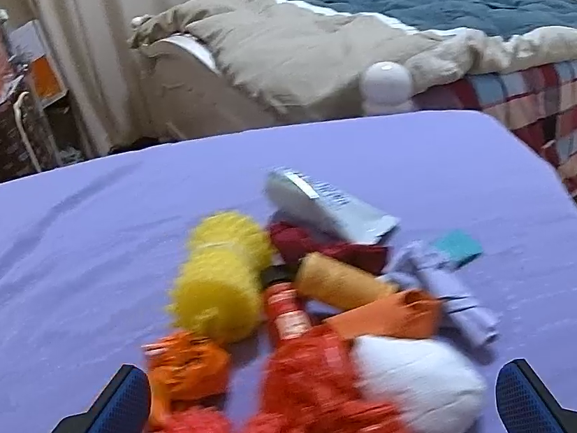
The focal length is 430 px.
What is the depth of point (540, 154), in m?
0.744
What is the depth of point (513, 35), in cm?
62.1
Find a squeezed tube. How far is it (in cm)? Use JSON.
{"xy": [326, 203], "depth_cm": 28.1}
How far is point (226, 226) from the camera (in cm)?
24.8
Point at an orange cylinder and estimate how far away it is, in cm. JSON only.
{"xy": [337, 280], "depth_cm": 21.6}
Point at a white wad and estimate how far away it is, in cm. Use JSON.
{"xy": [412, 388], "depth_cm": 16.4}
